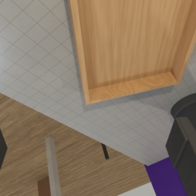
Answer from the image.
Straight-line range from the fingertips to the tray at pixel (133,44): 25 centimetres.
